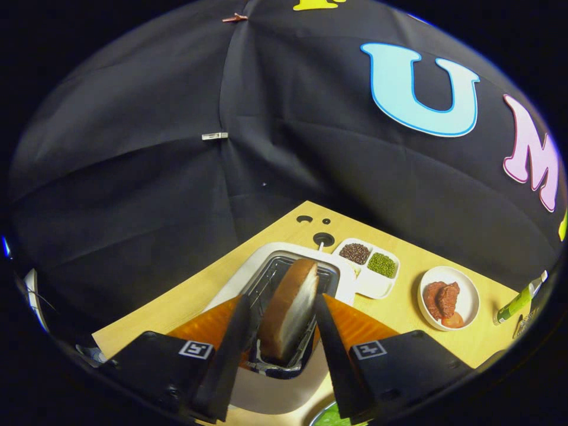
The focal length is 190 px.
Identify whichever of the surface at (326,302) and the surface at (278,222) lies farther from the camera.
the surface at (278,222)
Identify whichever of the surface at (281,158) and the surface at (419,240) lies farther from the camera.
the surface at (281,158)
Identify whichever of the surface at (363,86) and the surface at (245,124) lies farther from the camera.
the surface at (245,124)
